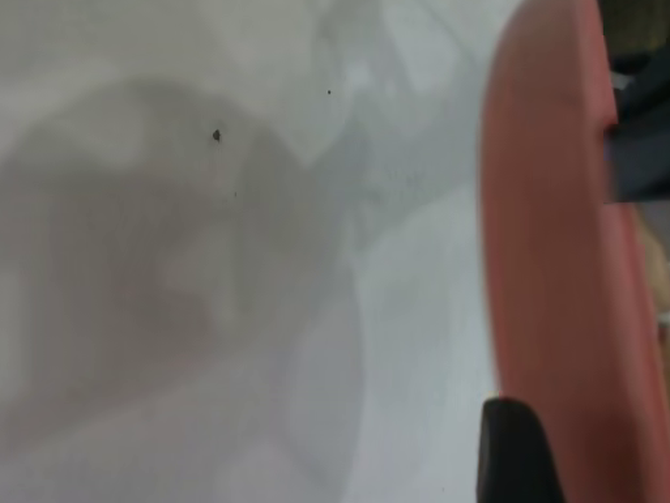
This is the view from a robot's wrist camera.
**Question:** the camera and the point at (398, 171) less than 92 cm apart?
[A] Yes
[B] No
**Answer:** A

